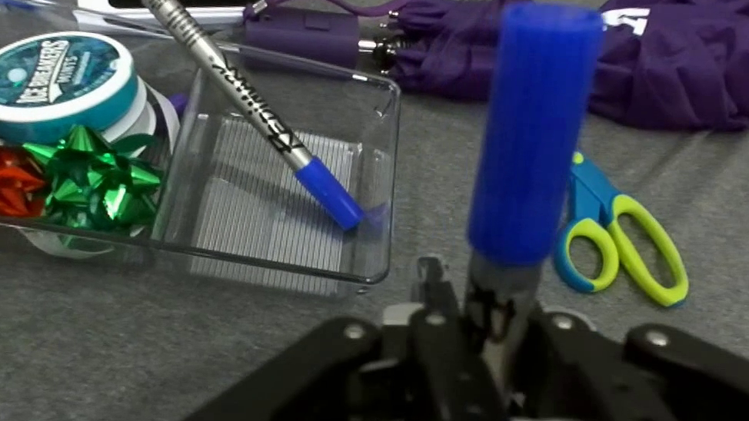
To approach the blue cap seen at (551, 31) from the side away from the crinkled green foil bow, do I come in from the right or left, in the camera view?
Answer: Right
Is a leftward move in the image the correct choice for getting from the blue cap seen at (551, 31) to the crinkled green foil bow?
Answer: Yes
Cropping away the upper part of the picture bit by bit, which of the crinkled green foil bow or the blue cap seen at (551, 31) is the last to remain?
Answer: The crinkled green foil bow
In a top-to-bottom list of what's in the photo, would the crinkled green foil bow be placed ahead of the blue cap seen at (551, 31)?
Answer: No
